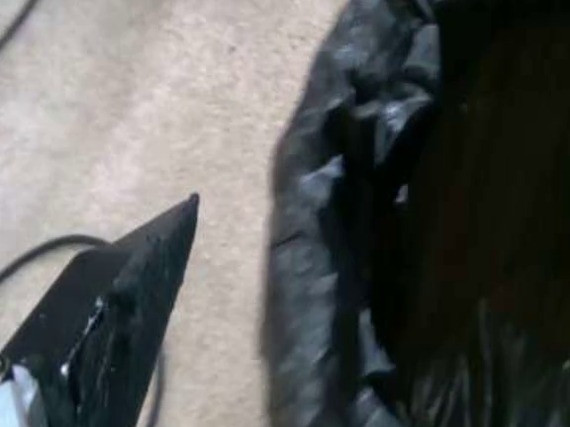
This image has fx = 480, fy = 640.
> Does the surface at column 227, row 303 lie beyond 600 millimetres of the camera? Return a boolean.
False
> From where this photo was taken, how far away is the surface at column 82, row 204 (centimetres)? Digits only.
50.9
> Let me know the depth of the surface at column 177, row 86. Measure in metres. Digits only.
0.556
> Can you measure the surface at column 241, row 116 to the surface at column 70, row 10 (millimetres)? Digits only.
258
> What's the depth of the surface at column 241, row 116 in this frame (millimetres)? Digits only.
529
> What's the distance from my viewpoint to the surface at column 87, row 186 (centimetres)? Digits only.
51.7
